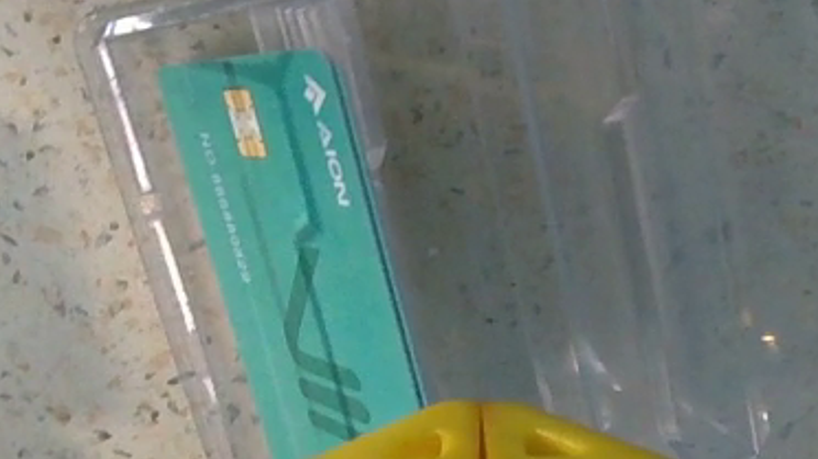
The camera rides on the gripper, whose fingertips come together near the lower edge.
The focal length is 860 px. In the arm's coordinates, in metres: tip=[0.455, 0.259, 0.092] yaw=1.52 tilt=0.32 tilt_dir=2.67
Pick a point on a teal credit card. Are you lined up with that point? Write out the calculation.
Teal credit card: at (262, 128)
Going straight down, the gripper lands at: (426, 237)
Error right in the image ≈ -0.026 m
Error up in the image ≈ 0.029 m
Image right, in the arm's axes = (cos(yaw), sin(yaw)) = (cos(1.52), sin(1.52)) = (0.051, 0.999)
Image up, in the arm's axes = (-sin(yaw), cos(yaw)) = (-0.999, 0.051)
Move = error right · image right + error up · image up = -0.026 · (0.051, 0.999) + 0.029 · (-0.999, 0.051) = (-0.030, -0.024) m
Target = tip + move = (0.455, 0.259) + (-0.030, -0.024) = (0.425, 0.235) m
Length of the move = √((-0.030)² + (-0.024)²) = 0.038 m
Lined up (within 0.02 m)? 0.038 ≥ 0.02, so no
